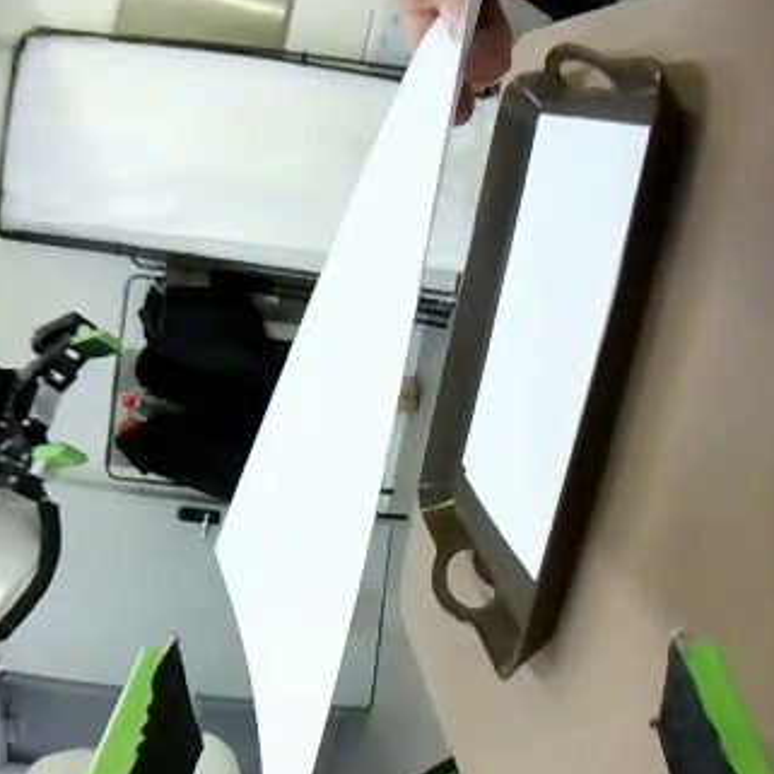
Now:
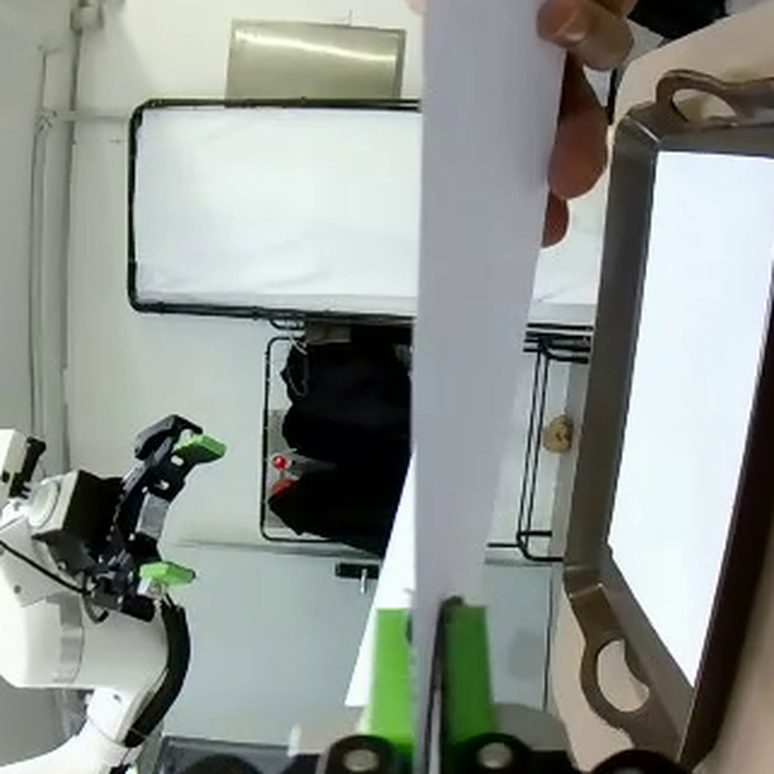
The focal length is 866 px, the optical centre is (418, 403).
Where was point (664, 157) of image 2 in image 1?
[544, 120]
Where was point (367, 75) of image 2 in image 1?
[254, 24]
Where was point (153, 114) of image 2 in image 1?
[38, 41]
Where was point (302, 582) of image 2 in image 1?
[143, 522]
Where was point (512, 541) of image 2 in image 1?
hidden
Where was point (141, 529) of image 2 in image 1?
[34, 415]
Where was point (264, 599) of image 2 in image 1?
[104, 537]
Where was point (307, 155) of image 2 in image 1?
[186, 97]
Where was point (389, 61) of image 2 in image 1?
[277, 12]
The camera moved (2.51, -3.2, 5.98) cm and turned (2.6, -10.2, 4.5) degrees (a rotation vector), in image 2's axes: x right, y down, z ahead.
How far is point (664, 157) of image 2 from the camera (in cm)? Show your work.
In image 1: (544, 120)
Lens distortion: too large to triangulate
Depth by eye ≈ 56.8 cm
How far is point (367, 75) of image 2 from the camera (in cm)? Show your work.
In image 1: (254, 24)
Lens distortion: too large to triangulate
Depth by eye ≈ 398.1 cm
